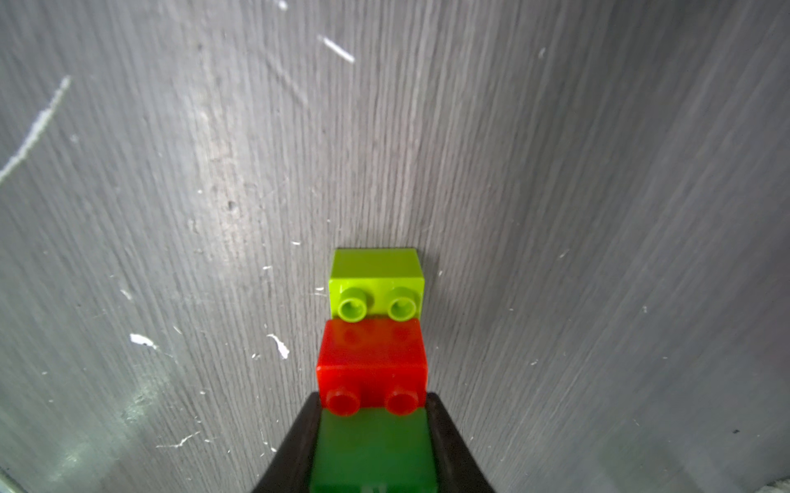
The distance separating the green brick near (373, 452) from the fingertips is 2.5 cm.
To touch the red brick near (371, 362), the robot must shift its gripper 0.4 cm left, 2.7 cm up and 0.7 cm back.
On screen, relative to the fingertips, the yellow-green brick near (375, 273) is higher.
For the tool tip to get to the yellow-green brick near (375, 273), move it 0.3 cm left, 4.1 cm up and 1.5 cm forward.
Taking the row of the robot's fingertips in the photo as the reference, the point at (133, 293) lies above it.
